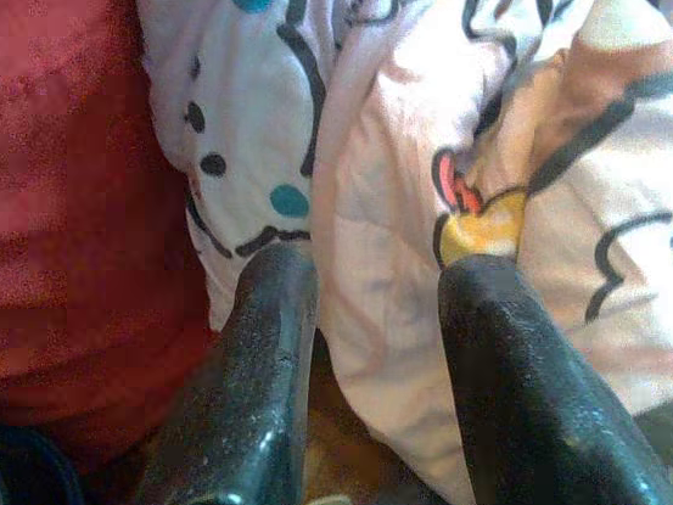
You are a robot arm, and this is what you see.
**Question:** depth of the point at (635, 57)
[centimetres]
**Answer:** 19.7

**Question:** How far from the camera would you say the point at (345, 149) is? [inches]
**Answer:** 10.4

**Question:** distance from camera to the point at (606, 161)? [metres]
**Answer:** 0.194

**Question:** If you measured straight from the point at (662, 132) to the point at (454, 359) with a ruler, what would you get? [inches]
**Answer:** 6.1

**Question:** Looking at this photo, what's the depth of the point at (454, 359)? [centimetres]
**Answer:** 9.4

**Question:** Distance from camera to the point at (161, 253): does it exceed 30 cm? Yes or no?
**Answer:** Yes

